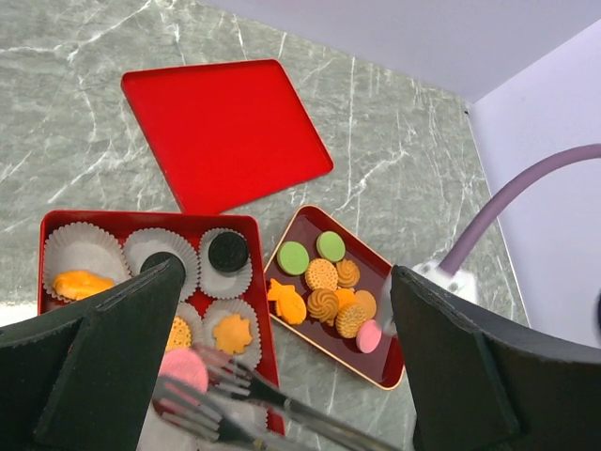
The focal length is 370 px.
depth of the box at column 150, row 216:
36.0 cm
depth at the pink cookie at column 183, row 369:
25.7 cm
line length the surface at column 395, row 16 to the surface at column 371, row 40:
6.0 cm
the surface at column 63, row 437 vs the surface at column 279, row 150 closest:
the surface at column 63, row 437
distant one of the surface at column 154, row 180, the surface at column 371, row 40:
the surface at column 371, row 40
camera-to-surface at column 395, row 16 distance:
63.2 cm
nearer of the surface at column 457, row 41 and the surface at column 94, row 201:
the surface at column 94, row 201
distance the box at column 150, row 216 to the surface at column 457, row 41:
67.1 cm
